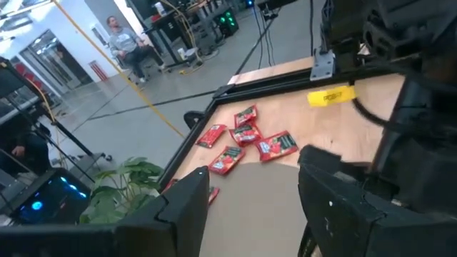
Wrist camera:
Tell me how wide the red packet seen at column 276, row 146 is. 7.0 cm
Camera distance of the red packet seen at column 276, row 146? 44.6 cm
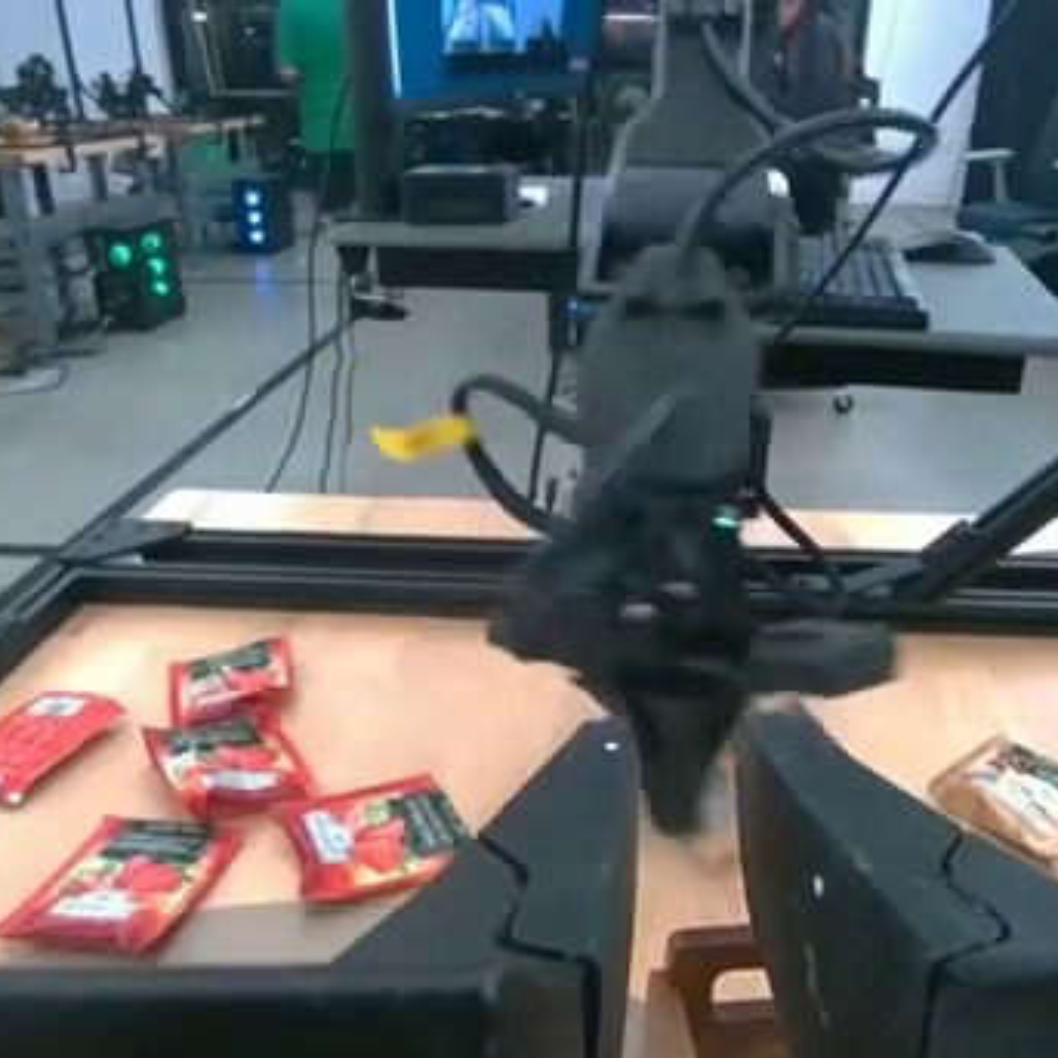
Tell me how wide the packet seen at column 374, row 837 is. 6.8 cm
Camera distance of the packet seen at column 374, row 837? 41.5 cm
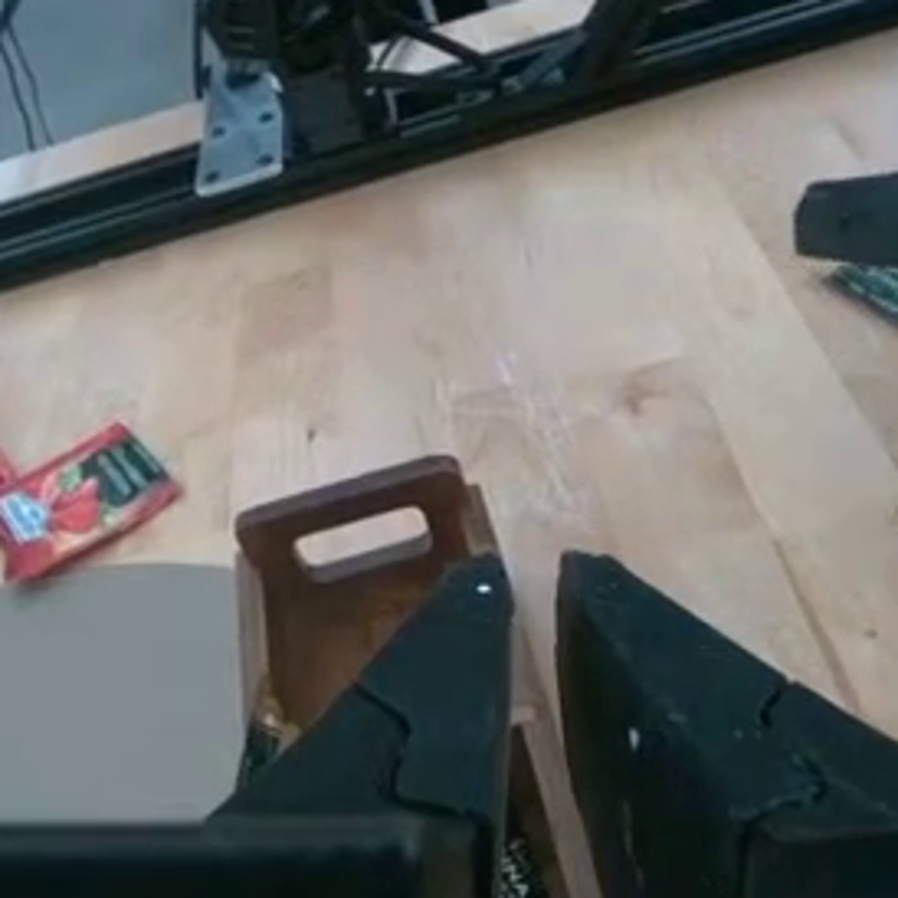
Camera distance of the red packet seen at column 103, row 486? 44.0 cm
